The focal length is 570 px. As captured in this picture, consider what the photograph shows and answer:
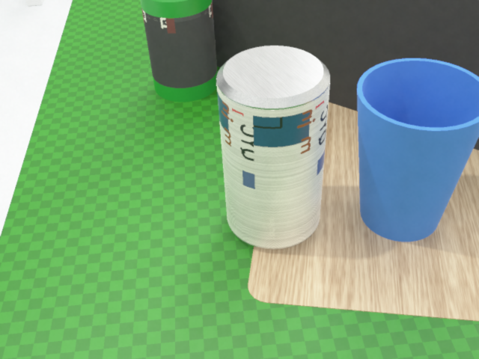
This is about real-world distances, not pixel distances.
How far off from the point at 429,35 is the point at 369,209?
145 millimetres

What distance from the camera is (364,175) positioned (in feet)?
1.222

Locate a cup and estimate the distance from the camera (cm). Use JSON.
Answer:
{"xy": [411, 155], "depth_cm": 33.0}

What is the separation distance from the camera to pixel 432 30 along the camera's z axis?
424mm

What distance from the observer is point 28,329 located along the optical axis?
0.350 metres

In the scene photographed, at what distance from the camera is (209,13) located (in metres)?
0.492

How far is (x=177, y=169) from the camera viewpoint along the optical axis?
0.458 metres

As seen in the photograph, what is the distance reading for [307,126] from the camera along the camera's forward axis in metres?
0.324

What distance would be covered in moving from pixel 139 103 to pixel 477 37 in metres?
0.291

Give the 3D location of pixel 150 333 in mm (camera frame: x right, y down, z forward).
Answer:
(-53, 93, 345)

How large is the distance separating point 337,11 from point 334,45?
0.101 ft

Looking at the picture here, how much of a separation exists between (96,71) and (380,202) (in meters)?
0.336

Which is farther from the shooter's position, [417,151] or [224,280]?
[224,280]

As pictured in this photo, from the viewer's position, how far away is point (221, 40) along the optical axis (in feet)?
1.809

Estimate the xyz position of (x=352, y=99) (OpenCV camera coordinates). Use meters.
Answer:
(0.099, -0.070, 0.502)

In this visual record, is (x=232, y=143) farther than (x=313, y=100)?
Yes

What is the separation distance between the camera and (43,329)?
1.148 feet

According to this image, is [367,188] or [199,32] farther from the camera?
[199,32]
